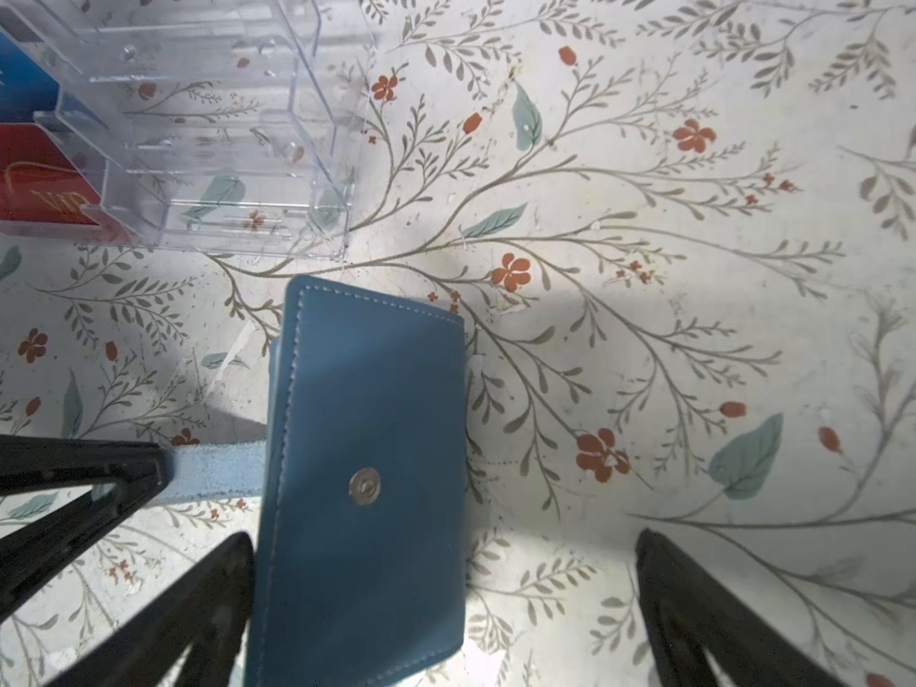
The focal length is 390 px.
Query: In a left-right mirrored copy of this photo, which side shows the red VIP card seen at (x=8, y=172), left or right?
Result: Right
Query: To tow the red VIP card seen at (x=8, y=172) further from the centre of the photo, which side of it should the rope be tied to, right or left?
Result: Left
Query: In image coordinates where y increases downward, which object has the smaller y value: the red VIP card seen at (x=8, y=172) or the round snap button seen at (x=364, y=487)?
Result: The red VIP card
